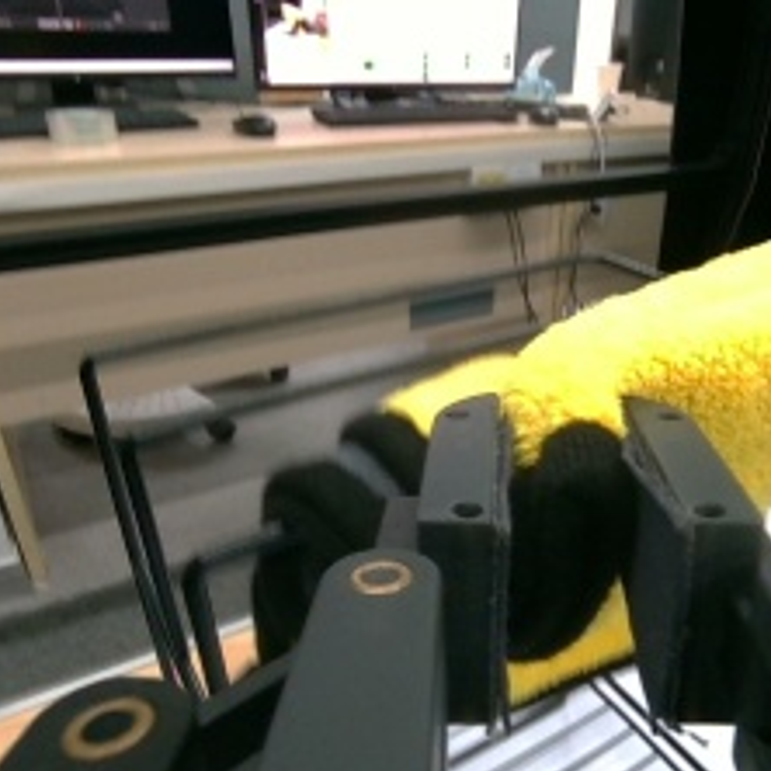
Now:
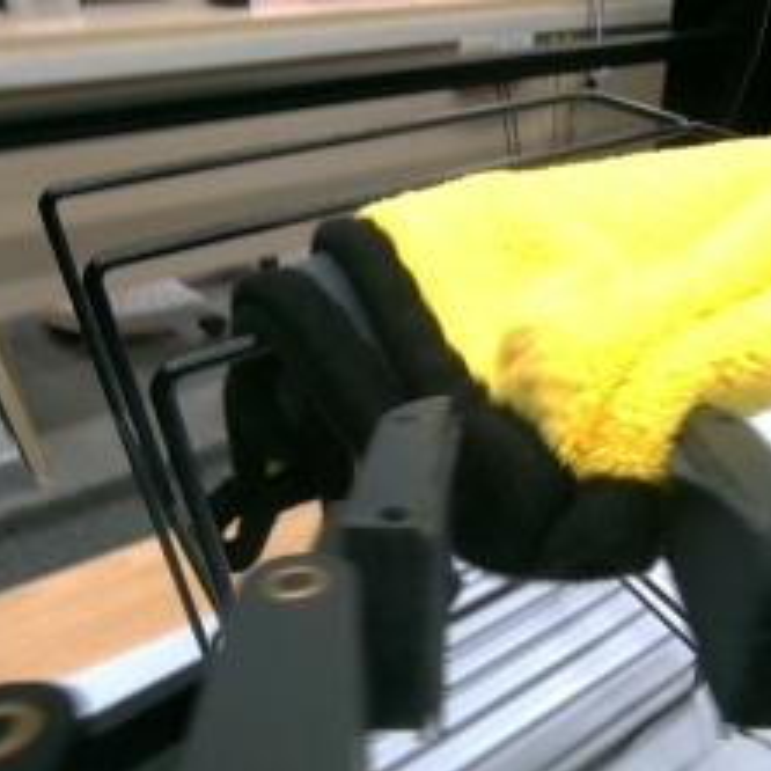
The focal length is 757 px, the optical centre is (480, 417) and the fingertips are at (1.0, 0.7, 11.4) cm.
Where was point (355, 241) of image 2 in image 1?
[379, 428]
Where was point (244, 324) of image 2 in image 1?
[277, 511]
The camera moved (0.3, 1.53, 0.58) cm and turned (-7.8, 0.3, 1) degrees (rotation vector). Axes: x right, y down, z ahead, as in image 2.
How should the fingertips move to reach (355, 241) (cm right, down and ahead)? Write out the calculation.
In image 1: (379, 428)
Lens distortion: small
Corrected for the turn = (379, 428) rotated by (7.8, -0.3, -1) degrees = (374, 326)
Shift in y = 326 − 241 = 85 px
Pixels from centre = 326 − 417 = -91 px
Depth = (focal length × move down − pixels from centre × move ahead) / shift = (757 × 1.53 − (-91) × 0.58) / 85 = (1158.21 − (-52.78)) / 85 = 1210.99 / 85 = 14.2 cm
Right of the camera = (x − centre x) × depth / focal length = (355 − 480) × 14.2 / 757 = -2.3 cm
Down from the camera = (y − centre y) × depth / focal length = (241 − 417) × 14.2 / 757 = -3.3 cm
Offset = (right, down, depth) − fingertips = (-2.3, -3.3, 14.2) − (1.0, 0.7, 11.4) = (-3.3, -4.0, 2.8) cm
Would the fingertips close on that exact spot? no
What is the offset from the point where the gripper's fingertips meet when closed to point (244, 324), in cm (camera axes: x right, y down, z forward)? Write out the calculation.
In image 1: (277, 511)
Lens distortion: small
Corrected for the turn = (277, 511) rotated by (7.8, -0.3, -1) degrees = (275, 411)
Shift in y = 411 − 324 = 87 px
Pixels from centre = 411 − 417 = -6 px
Depth = (focal length × move down − pixels from centre × move ahead) / shift = (757 × 1.53 − (-6) × 0.58) / 87 = (1158.21 − (-3.48)) / 87 = 1161.69 / 87 = 13.4 cm
Right of the camera = (x − centre x) × depth / focal length = (244 − 480) × 13.4 / 757 = -4.2 cm
Down from the camera = (y − centre y) × depth / focal length = (324 − 417) × 13.4 / 757 = -1.6 cm
Offset = (right, down, depth) − fingertips = (-4.2, -1.6, 13.4) − (1.0, 0.7, 11.4) = (-5.2, -2.3, 2.0) cm
Would the fingertips close on that exact spot? no
